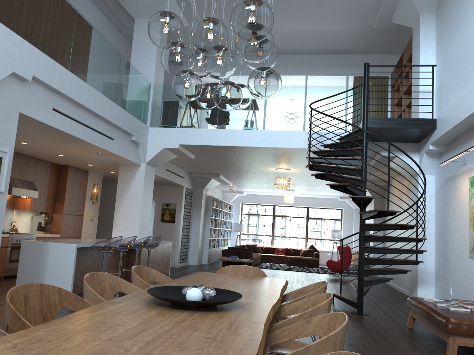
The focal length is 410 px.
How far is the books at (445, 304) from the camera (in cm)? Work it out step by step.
Opposite edges: (433, 303), (457, 304)
Physical size ≈ 30.8 cm
Size in pixels = √((457 − 433)² + (304 − 303)²) = 24 px
Depth = focal length × physical size / size in pixels = 410 × 30.8 / 24 = 526.2 cm
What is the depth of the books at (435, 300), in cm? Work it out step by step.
Opposite edges: (423, 299), (444, 300)
Physical size ≈ 29.0 cm
Size in pixels = √((444 − 423)² + (300 − 299)²) = 21 px
Depth = focal length × physical size / size in pixels = 410 × 29.0 / 21 = 566.2 cm
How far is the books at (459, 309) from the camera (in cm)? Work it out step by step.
Opposite edges: (446, 307), (471, 310)
Physical size ≈ 30.7 cm
Size in pixels = √((471 − 446)² + (310 − 307)²) = 25 px
Depth = focal length × physical size / size in pixels = 410 × 30.7 / 25 = 503.5 cm
